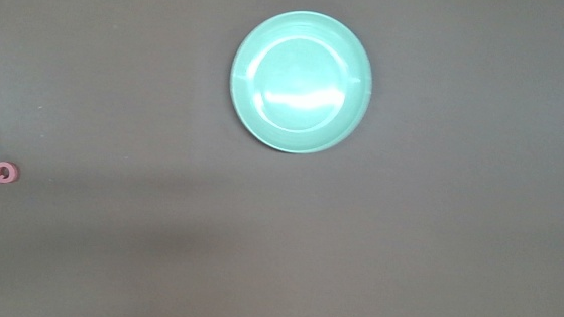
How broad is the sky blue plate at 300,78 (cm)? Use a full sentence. In reality, the sky blue plate at 300,78 is 19.7 centimetres wide.
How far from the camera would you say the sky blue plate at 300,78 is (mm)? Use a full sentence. The z-distance from the camera to the sky blue plate at 300,78 is 567 millimetres.
